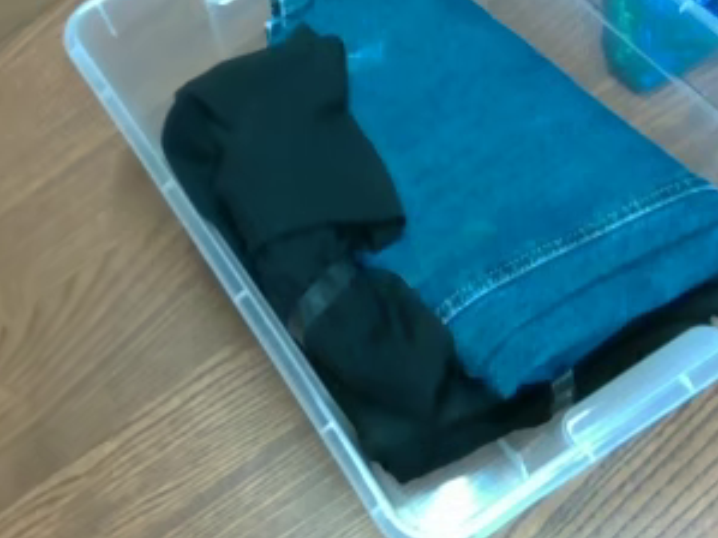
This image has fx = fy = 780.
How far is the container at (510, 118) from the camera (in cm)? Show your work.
Physical size ≈ 27.3 cm
Opposite edges: (236, 302), (689, 0)
Size in the image = √((689 − 236)² + (302 − 0)²) = 544 px
Depth = focal length × physical size ÷ size in the image = 780 × 27.3 ÷ 544 = 39.1 cm
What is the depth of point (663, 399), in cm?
31.7
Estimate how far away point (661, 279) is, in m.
0.378
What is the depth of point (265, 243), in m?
0.401
